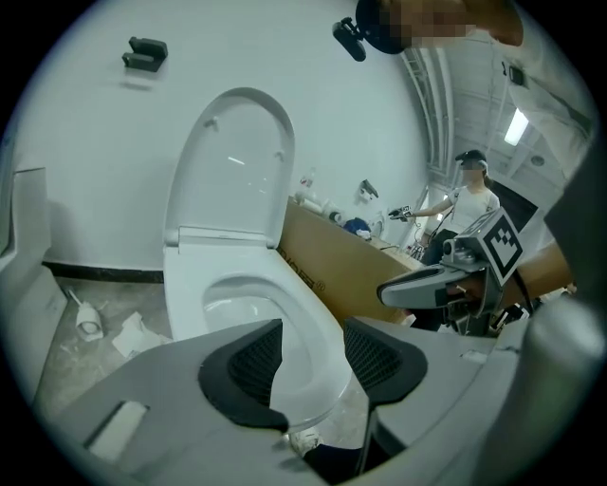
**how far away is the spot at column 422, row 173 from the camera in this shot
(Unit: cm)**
224.2

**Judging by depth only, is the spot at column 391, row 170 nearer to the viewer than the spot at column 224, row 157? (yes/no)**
no

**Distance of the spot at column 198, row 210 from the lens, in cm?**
35.7

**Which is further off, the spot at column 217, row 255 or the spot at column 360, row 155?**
spot at column 360, row 155

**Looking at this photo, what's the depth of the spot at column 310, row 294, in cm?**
40.6

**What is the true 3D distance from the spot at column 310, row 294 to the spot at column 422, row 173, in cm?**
335.7

